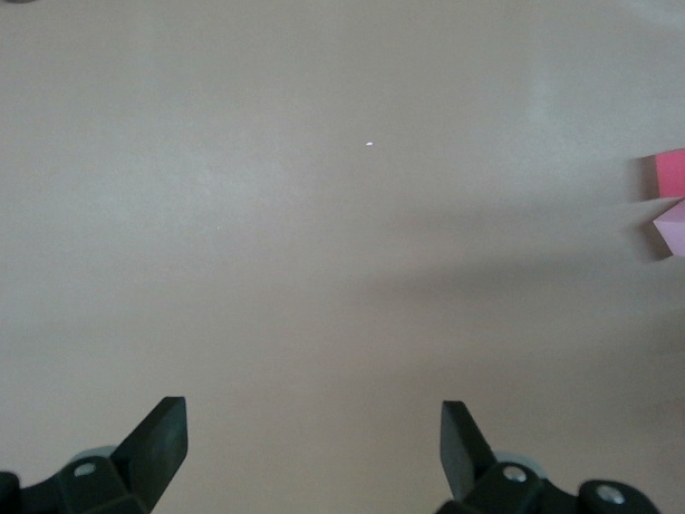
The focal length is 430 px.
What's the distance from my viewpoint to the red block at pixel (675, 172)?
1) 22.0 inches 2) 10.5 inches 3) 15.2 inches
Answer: 1
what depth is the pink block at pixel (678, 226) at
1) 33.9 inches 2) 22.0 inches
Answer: 2
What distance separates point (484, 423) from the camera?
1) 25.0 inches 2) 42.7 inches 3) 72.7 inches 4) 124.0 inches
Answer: 1
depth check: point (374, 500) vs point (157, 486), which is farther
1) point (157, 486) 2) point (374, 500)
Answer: 2
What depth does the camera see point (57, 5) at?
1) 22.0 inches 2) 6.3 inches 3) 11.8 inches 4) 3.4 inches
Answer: 1
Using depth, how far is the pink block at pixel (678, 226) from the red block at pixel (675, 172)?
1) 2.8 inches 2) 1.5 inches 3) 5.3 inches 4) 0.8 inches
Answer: 1
